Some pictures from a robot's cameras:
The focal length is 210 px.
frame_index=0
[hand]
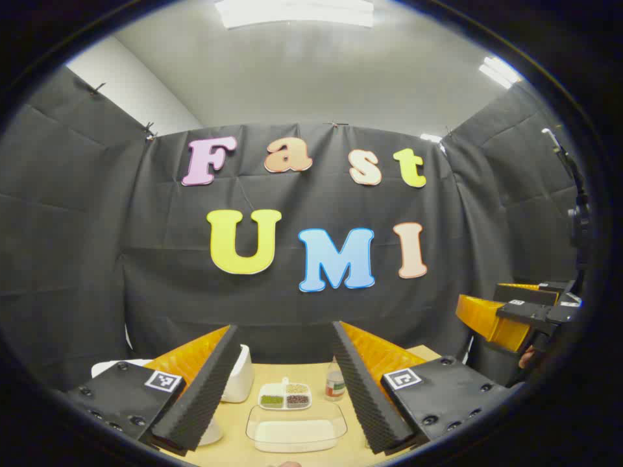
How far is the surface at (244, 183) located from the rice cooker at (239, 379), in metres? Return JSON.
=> {"result_m": 0.968}
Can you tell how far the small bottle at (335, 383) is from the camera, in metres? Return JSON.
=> {"result_m": 0.441}
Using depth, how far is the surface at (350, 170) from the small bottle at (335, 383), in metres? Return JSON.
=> {"result_m": 1.046}
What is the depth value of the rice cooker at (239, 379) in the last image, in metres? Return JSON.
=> {"result_m": 0.434}
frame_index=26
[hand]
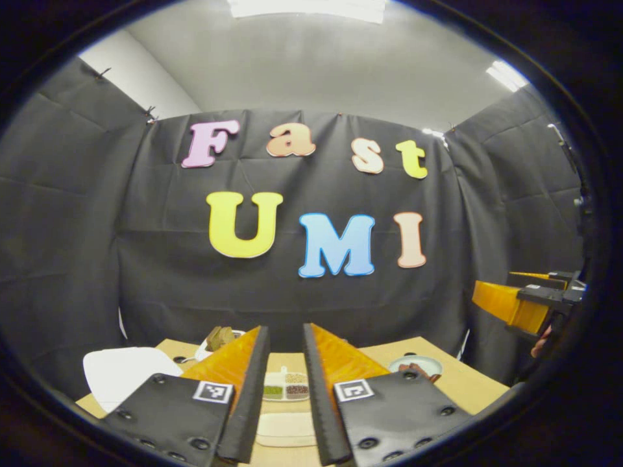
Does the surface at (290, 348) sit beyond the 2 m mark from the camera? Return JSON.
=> {"result": false}
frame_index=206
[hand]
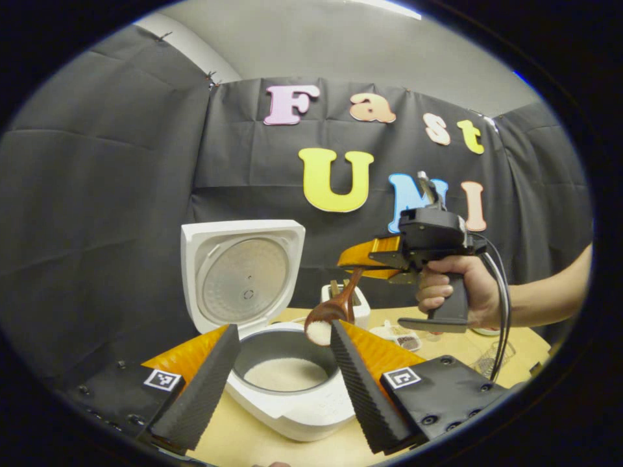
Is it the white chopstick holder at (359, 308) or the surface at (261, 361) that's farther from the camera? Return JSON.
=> {"result": "white chopstick holder at (359, 308)"}
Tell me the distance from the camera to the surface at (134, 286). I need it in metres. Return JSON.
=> {"result_m": 0.529}
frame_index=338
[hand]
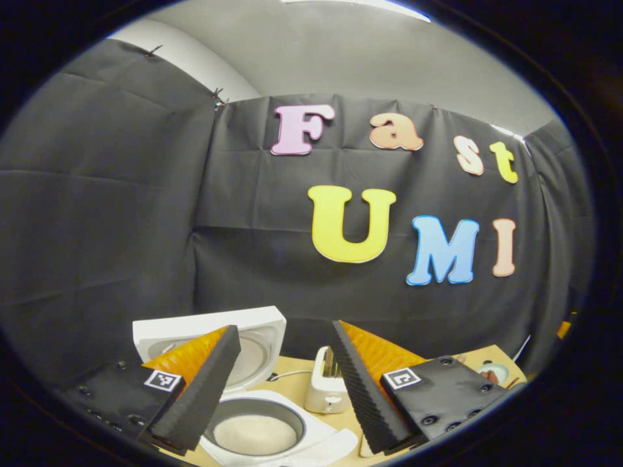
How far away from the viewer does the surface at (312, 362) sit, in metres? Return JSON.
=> {"result_m": 0.699}
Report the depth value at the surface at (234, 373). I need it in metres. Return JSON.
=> {"result_m": 0.301}
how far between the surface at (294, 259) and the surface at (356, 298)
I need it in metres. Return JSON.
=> {"result_m": 0.318}
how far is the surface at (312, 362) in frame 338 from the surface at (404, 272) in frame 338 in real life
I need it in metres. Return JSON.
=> {"result_m": 0.569}
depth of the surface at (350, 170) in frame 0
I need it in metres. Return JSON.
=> {"result_m": 1.035}
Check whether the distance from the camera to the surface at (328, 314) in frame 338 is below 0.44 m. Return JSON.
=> {"result": false}
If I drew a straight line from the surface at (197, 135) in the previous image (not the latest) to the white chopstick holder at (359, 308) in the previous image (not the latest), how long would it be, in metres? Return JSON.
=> {"result_m": 1.133}
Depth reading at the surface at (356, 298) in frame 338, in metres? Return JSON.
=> {"result_m": 0.807}
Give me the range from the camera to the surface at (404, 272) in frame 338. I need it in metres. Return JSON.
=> {"result_m": 0.791}
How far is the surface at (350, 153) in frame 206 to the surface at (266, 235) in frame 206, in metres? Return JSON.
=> {"result_m": 0.765}
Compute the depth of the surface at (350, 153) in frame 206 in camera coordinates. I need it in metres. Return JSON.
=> {"result_m": 0.924}
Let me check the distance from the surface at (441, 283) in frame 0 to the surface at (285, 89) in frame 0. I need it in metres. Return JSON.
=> {"result_m": 2.631}
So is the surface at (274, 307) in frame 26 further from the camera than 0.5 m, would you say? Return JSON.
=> {"result": true}
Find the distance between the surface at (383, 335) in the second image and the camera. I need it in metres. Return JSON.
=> {"result_m": 0.920}
